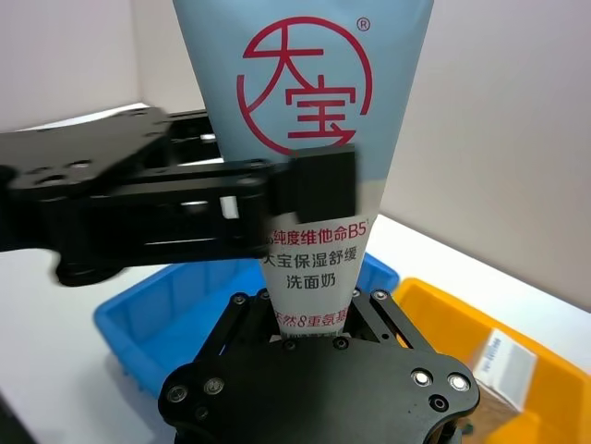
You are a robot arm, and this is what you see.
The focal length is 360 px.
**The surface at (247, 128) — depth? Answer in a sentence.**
Seen from the camera, the surface at (247, 128) lies at a depth of 9.4 cm.

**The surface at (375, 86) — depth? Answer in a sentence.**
Seen from the camera, the surface at (375, 86) lies at a depth of 8.9 cm.

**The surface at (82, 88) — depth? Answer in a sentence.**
Seen from the camera, the surface at (82, 88) lies at a depth of 76.3 cm.

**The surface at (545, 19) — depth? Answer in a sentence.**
Seen from the camera, the surface at (545, 19) lies at a depth of 35.7 cm.

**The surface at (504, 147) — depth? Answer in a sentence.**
Seen from the camera, the surface at (504, 147) lies at a depth of 42.8 cm.

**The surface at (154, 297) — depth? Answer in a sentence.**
Seen from the camera, the surface at (154, 297) lies at a depth of 33.9 cm.

